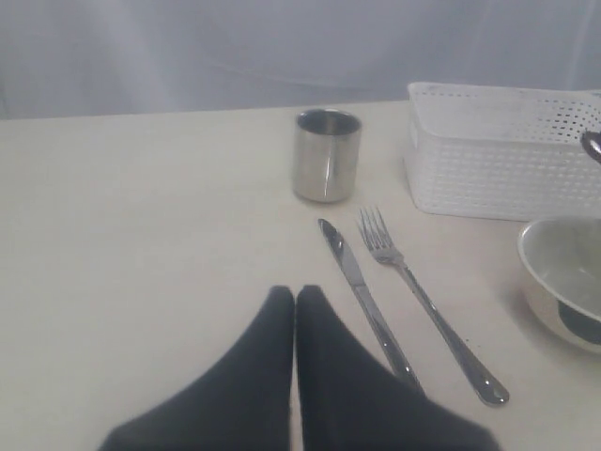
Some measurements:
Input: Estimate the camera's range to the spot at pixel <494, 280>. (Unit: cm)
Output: 40.2 centimetres
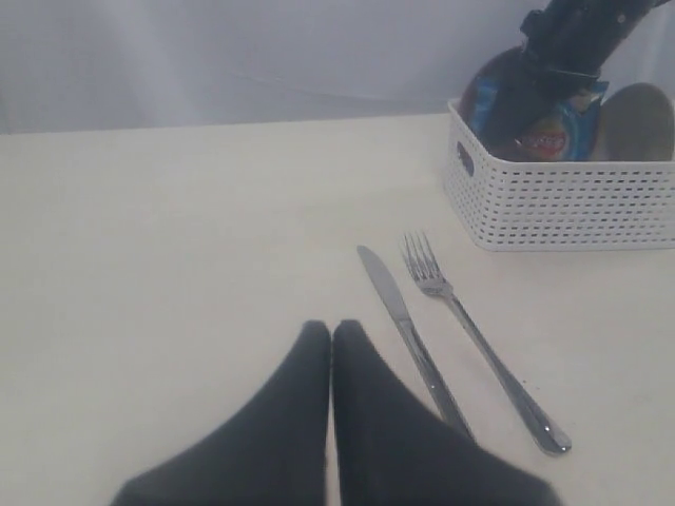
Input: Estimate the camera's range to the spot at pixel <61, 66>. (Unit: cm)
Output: 66.6 centimetres
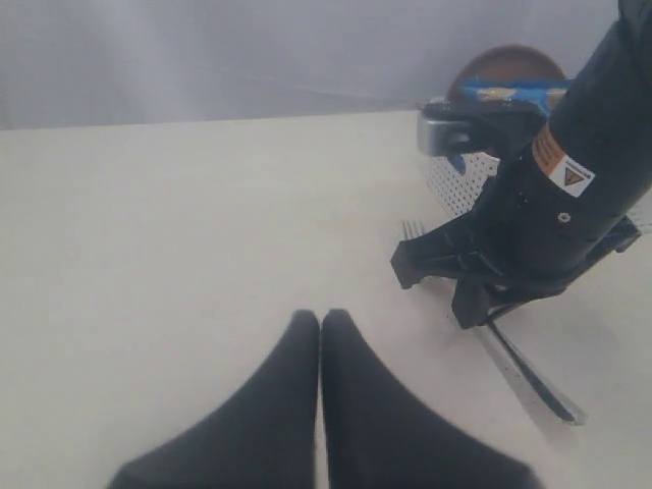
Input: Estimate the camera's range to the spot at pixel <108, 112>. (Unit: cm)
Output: 69.2 centimetres
